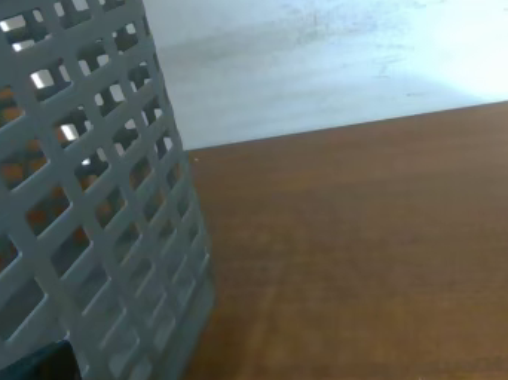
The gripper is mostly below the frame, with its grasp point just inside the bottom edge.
For the grey plastic basket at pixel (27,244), what's the left/right correction for the gripper (m)? Reply in plain English.
Answer:
The TCP must translate sideways to align with the grey plastic basket, by 0.121m left.
How much does the wrist need to advance for the fingertips to be even with the grey plastic basket (m)? Reply in plain English.
Answer:
The gripper's remaining advance to be level with the grey plastic basket is 0.098m.
